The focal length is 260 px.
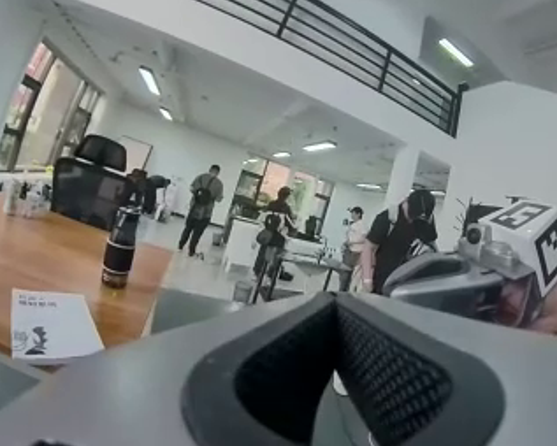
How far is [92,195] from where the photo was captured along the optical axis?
5.233 feet

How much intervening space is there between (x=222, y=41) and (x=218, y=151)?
3740 millimetres

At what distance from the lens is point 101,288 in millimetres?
797

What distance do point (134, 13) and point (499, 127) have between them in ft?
15.142

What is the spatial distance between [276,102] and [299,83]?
50.99 inches

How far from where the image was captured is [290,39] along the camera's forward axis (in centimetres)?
266.9

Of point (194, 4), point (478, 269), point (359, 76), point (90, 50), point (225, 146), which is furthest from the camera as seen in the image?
point (225, 146)

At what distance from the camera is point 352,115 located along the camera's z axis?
9.330 ft

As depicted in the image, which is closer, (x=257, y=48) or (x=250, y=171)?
(x=257, y=48)

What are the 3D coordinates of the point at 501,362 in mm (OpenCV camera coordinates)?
(51, 37, 50)

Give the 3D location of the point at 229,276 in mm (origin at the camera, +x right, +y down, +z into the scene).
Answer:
(-794, 870, 4439)

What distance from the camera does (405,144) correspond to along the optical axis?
10.390ft

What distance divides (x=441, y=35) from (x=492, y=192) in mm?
3116

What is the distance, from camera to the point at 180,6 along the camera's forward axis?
6.995 ft

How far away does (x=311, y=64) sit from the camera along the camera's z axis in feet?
8.545

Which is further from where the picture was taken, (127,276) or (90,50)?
(90,50)

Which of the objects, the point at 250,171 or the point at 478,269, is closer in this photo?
the point at 478,269

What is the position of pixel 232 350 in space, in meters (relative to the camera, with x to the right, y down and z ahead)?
(-0.013, 0.036, 0.075)

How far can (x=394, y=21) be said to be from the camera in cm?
300.7

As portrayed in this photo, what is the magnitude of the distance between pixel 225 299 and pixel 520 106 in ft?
15.180

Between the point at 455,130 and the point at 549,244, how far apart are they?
14.196 feet

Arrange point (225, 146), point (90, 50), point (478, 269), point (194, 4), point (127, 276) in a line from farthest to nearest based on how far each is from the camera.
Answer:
point (225, 146) > point (90, 50) > point (194, 4) > point (127, 276) > point (478, 269)

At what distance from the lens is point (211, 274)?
14.142 ft
